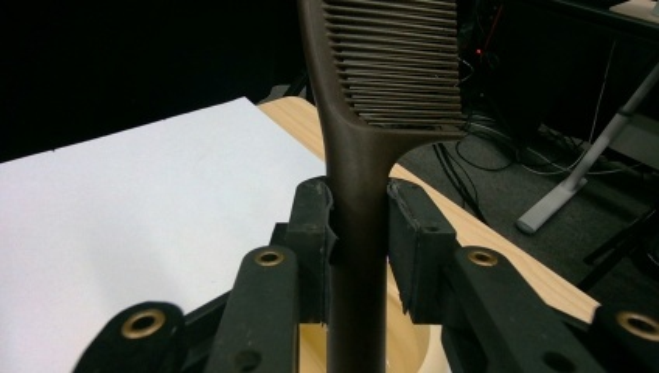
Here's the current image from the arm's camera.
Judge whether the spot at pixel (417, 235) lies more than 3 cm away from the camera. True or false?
true
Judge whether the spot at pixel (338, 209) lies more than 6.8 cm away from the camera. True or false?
true
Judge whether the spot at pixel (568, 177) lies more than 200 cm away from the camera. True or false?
false
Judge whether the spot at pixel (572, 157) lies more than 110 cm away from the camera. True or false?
true
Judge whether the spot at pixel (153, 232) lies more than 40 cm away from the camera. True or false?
false
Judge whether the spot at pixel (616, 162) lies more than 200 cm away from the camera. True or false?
false
